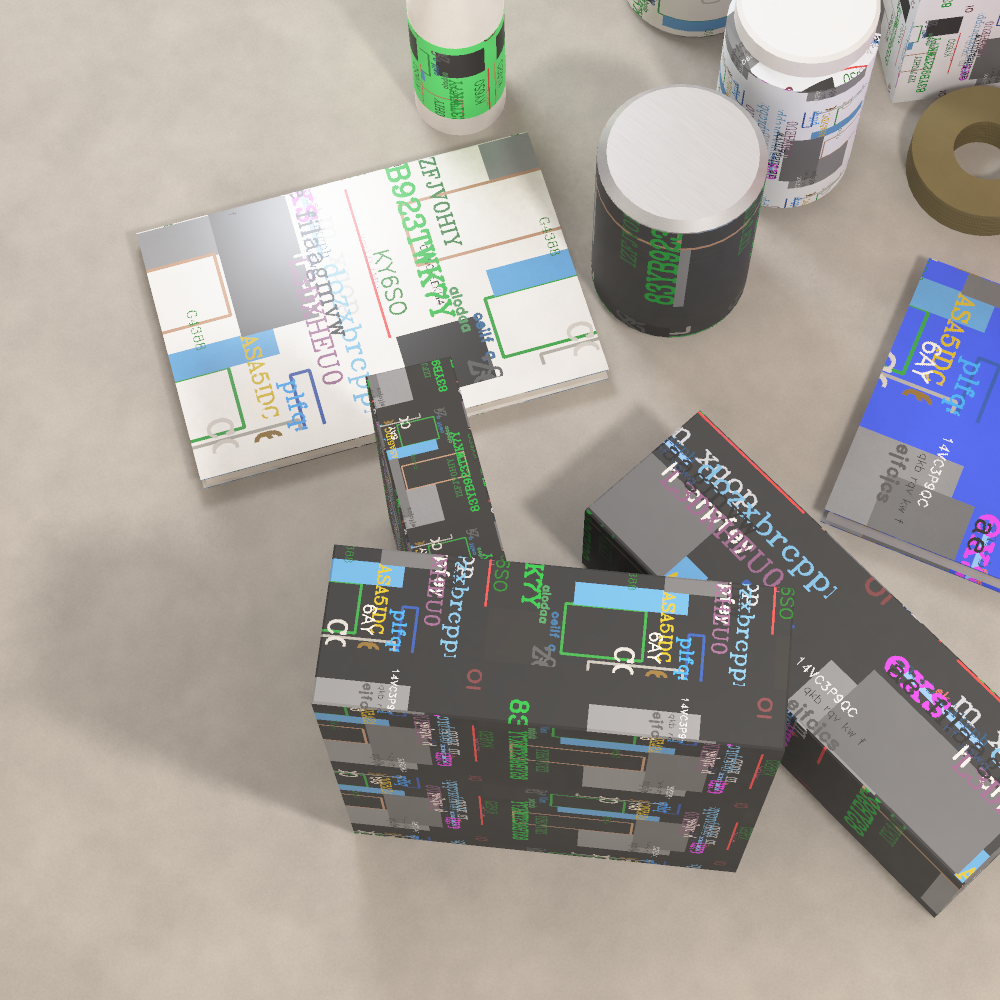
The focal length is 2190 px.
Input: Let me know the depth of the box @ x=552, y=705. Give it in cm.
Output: approx. 76.0 cm
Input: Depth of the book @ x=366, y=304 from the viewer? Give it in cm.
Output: approx. 102.9 cm
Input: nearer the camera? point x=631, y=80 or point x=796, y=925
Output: point x=796, y=925
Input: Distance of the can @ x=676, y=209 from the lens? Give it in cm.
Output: approx. 93.3 cm
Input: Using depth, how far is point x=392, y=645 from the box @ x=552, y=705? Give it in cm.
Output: approx. 6.0 cm
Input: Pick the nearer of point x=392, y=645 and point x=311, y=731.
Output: point x=392, y=645
